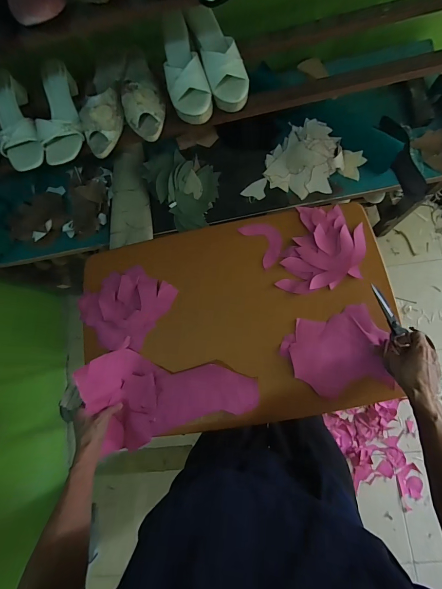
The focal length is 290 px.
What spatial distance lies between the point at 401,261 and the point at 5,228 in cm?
157.1

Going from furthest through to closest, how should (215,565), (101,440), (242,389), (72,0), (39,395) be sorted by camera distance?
(39,395) > (242,389) > (101,440) > (72,0) > (215,565)

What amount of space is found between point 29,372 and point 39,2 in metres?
1.140

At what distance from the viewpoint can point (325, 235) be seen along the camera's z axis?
691 mm

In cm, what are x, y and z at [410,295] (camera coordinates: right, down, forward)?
(85.4, 0.3, 131.5)

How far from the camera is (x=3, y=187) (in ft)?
3.070

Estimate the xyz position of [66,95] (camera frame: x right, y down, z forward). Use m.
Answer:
(-0.332, -0.430, 0.632)

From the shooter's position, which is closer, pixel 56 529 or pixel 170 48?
pixel 56 529

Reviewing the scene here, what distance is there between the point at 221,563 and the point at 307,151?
85.8 cm

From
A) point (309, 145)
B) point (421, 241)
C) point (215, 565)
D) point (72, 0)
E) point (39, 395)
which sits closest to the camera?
point (215, 565)

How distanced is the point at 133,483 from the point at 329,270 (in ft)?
4.207

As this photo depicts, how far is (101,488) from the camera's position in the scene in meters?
1.303

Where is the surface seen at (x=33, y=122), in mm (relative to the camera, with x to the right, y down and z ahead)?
(-396, -365, 625)

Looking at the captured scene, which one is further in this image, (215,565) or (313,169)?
(313,169)

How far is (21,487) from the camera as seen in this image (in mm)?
1126

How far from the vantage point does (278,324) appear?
67.6 cm

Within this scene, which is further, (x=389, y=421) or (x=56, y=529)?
(x=389, y=421)

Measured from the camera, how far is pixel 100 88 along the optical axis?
65.9 cm

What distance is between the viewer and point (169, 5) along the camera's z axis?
0.440 metres

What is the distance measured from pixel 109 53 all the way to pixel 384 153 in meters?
0.729

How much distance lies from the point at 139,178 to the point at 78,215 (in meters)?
0.211

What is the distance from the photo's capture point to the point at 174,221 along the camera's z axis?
0.848 meters

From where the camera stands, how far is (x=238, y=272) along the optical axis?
71.0cm
